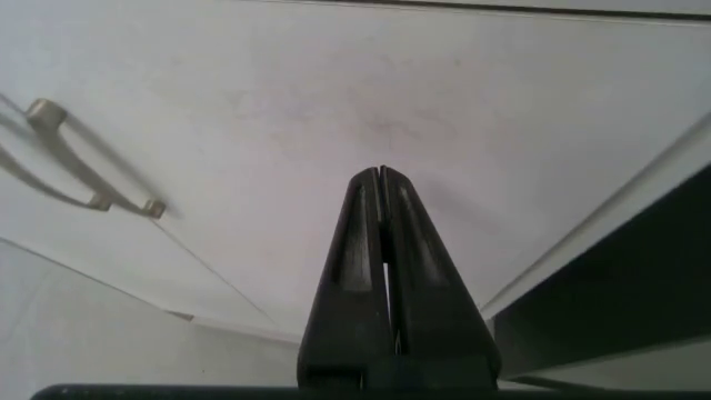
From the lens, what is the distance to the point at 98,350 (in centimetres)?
97.6

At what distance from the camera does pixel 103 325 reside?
1.013 m

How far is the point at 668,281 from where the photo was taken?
1.211 ft

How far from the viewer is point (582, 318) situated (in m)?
0.528

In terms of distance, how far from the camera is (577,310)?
546 mm
